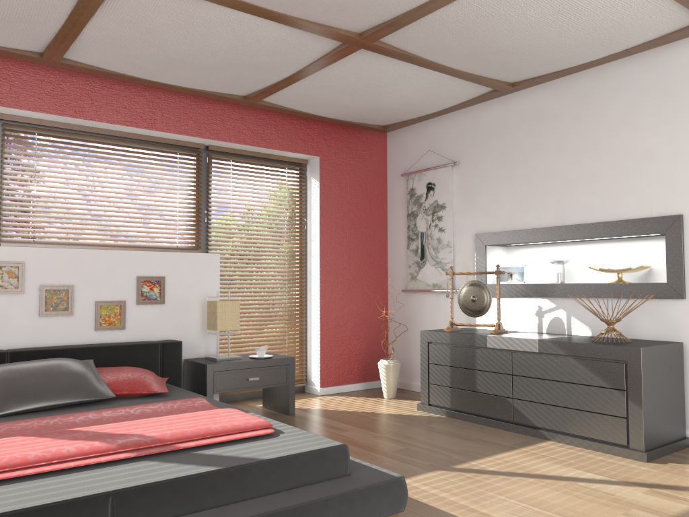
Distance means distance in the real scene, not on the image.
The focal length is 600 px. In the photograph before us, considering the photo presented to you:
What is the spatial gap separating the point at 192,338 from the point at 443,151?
8.62ft

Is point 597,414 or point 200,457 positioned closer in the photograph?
point 200,457

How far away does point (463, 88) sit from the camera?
14.1 feet

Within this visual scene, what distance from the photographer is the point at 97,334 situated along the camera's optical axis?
402 cm

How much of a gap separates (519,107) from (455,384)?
2.16 m

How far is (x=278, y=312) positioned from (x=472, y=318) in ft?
5.47

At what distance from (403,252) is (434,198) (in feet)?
2.04

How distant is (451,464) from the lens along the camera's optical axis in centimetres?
315

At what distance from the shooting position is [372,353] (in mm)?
5583

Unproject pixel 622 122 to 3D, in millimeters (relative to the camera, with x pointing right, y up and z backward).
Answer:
(1830, 896, -3925)

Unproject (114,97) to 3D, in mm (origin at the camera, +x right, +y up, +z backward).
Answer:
(-1636, 1143, -4250)

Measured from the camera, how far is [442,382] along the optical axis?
4.38 meters

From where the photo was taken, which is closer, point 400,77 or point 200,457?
point 200,457

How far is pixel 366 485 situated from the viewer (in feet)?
7.43

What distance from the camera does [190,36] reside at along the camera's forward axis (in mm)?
3318

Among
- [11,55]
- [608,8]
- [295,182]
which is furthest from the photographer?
[295,182]

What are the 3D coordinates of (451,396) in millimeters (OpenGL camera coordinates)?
(774, -992, -4304)

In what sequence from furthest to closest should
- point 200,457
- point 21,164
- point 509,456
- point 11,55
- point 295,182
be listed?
point 295,182 → point 21,164 → point 11,55 → point 509,456 → point 200,457

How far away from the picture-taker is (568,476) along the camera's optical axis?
2.94 m

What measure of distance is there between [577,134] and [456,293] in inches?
63.0

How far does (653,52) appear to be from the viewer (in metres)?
3.78

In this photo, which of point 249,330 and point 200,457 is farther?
point 249,330

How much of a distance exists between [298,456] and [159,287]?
2399 mm
